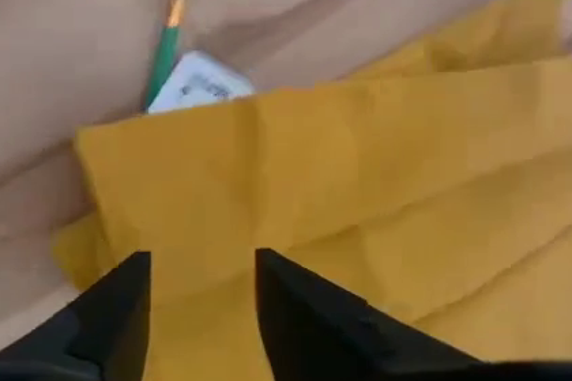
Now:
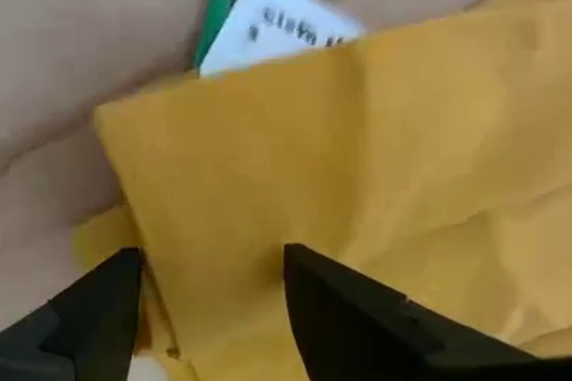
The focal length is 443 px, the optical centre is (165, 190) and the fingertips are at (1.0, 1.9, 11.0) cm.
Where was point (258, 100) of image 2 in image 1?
[189, 135]
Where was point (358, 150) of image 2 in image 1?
[260, 172]
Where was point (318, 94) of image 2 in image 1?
[231, 133]
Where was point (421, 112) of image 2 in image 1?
[303, 147]
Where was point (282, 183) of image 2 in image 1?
[207, 194]
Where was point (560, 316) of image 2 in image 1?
[418, 306]
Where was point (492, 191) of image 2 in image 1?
[353, 210]
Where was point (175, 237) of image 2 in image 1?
[133, 240]
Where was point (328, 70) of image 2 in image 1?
[237, 117]
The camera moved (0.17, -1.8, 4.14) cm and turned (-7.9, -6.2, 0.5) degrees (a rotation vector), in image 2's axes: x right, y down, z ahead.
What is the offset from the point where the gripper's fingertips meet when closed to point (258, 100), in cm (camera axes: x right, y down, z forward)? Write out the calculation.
Match in image 1: (189, 135)
Lens distortion: small
With the camera's turn undone = (189, 135) rotated by (7.9, 6.2, -0.5) degrees = (238, 70)
Shift in y = 70 - 100 = -30 px
Pixels from centre = 70 - 190 = -120 px
Depth = (focal length × move down - pixels from centre × move ahead) / shift = (443 × (-1.8) - (-120) × 4.14) / (-30) = (-797.4 - (-496.8)) / (-30) = -300.6 / (-30) = 10.0 cm
Right of the camera = (x - centre x) × depth / focal length = (258 - 165) × 10.0 / 443 = 2.1 cm
Down from the camera = (y - centre y) × depth / focal length = (100 - 190) × 10.0 / 443 = -2.0 cm
From the fingertips = (right, down, depth) - fingertips = (2.1, -2.0, 10.0) - (1.0, 1.9, 11.0) = (1.1, -3.9, -1.0) cm
Between the fingers? no
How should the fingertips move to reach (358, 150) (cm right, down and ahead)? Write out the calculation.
Match in image 1: (260, 172)
Lens distortion: small
With the camera's turn undone = (260, 172) rotated by (7.9, 6.2, -0.5) degrees = (313, 107)
Shift in x = 313 - 358 = -45 px
Pixels from centre = 313 - 165 = 148 px
Depth = (focal length × move right - pixels from centre × move ahead) / shift = (443 × 0.17 - 148 × 4.14) / (-45) = (75.31 - 612.72) / (-45) = -537.41 / (-45) = 11.9 cm
Right of the camera = (x - centre x) × depth / focal length = (358 - 165) × 11.9 / 443 = 5.2 cm
Down from the camera = (y - centre y) × depth / focal length = (150 - 190) × 11.9 / 443 = -1.1 cm
From the fingertips = (right, down, depth) - fingertips = (5.2, -1.1, 11.9) - (1.0, 1.9, 11.0) = (4.2, -3.0, 0.9) cm
Between the fingers? no
